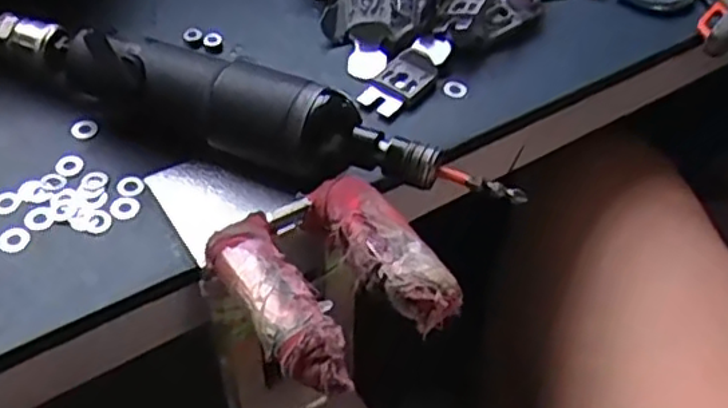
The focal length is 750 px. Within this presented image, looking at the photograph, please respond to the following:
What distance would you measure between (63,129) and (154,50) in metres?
0.064

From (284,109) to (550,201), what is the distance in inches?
8.78

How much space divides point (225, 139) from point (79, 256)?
79 mm

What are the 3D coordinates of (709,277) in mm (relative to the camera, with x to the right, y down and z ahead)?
(196, 42, 434)

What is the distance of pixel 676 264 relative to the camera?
431 millimetres

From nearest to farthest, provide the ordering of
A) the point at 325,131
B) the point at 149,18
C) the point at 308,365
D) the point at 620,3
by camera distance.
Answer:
the point at 308,365 → the point at 325,131 → the point at 149,18 → the point at 620,3

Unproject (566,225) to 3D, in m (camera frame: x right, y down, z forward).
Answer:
(0.130, 0.014, 0.489)

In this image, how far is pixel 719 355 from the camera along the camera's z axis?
42.0cm

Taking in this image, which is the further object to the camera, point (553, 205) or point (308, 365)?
point (553, 205)

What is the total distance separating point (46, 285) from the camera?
0.974ft

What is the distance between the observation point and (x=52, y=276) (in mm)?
300

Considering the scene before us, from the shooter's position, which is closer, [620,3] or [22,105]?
[22,105]

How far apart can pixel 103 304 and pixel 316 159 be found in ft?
0.342

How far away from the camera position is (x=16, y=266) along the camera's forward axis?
302 millimetres

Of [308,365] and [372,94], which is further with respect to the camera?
[372,94]

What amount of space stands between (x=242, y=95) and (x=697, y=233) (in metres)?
0.283

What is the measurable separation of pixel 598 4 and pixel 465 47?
0.105 metres

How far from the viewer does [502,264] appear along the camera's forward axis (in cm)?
53.7

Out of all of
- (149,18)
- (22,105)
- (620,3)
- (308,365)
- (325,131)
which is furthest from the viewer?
(620,3)

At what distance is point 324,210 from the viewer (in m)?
0.301

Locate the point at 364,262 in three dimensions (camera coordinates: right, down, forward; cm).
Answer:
(0.0, 2.2, 28.6)

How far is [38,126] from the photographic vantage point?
0.357m

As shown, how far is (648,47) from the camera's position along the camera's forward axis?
438mm
